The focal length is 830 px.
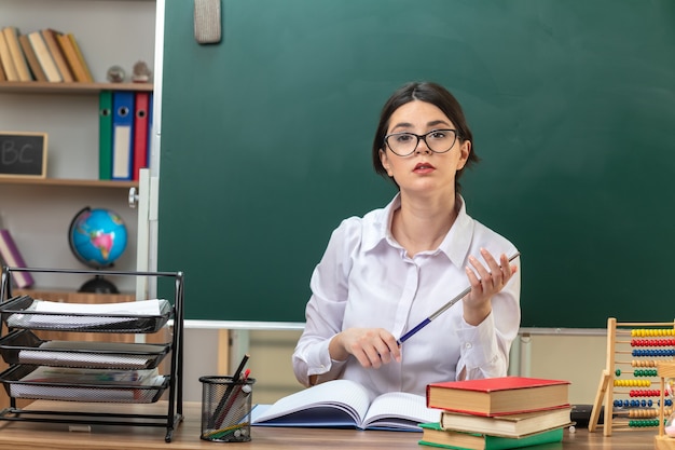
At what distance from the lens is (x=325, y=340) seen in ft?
7.04

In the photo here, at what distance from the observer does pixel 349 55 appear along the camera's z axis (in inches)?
102

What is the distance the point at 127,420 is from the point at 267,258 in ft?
3.53

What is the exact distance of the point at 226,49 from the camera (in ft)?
8.53

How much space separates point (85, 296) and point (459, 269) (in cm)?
221

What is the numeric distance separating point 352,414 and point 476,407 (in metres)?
0.29

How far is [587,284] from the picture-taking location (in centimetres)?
257

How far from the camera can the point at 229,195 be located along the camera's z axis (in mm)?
2615

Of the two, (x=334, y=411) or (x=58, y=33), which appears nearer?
(x=334, y=411)

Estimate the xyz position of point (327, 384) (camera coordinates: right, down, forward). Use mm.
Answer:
(-21, 331, 1731)

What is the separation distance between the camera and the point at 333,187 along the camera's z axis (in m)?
2.60

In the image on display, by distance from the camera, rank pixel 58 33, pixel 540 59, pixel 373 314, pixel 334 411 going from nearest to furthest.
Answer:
pixel 334 411, pixel 373 314, pixel 540 59, pixel 58 33

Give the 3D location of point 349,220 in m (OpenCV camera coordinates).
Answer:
(0.03, -0.01, 2.34)

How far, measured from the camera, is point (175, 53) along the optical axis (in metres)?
2.61

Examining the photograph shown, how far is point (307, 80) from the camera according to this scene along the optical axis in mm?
2596

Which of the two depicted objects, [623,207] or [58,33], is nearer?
[623,207]

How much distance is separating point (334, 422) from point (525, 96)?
4.56 ft

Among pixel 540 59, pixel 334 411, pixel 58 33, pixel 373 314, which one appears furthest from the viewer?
pixel 58 33

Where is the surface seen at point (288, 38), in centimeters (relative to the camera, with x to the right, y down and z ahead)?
(-15, -58, 259)

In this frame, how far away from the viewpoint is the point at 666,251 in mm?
2582

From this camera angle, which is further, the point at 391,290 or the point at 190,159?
the point at 190,159

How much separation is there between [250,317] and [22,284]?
1.91m

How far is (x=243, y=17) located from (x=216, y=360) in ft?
6.93
